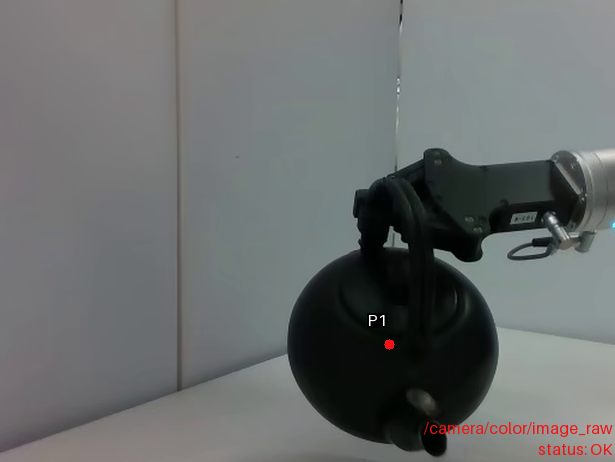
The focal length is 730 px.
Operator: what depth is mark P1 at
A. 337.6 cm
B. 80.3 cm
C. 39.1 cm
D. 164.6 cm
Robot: C
